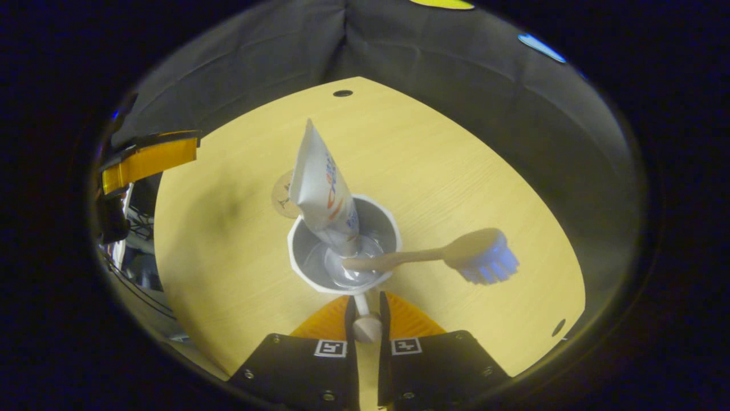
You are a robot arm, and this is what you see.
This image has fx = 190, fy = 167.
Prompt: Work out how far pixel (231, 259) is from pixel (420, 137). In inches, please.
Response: 16.2in.

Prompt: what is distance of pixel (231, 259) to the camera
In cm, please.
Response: 23.5cm.

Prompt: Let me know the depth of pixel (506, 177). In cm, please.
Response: 26.1cm.

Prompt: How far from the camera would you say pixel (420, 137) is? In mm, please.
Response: 318mm.

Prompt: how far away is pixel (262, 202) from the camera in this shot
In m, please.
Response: 0.280m.

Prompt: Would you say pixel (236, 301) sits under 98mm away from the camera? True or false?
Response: False.

